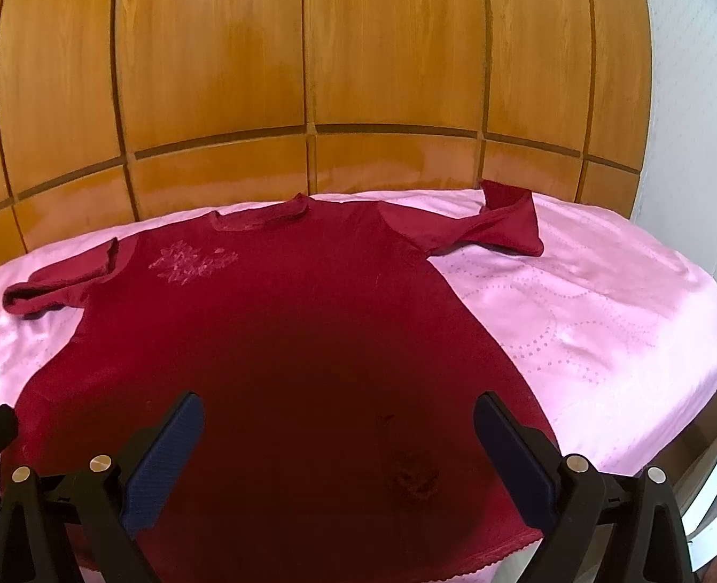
- lens-to-surface at (217, 488) distance: 159 millimetres
- the surface at (501, 538) or the surface at (364, 96) farther away: the surface at (364, 96)
- distance the surface at (445, 213) to the surface at (364, 96): 276 millimetres
- the surface at (129, 353) distance from lens: 249 millimetres
- distance from the surface at (501, 538) to the surface at (568, 275): 357 millimetres
- the surface at (568, 275) camera distance: 383 millimetres
- the surface at (486, 137) z-depth: 646 millimetres
- the surface at (445, 213) depth from viewpoint: 567 millimetres
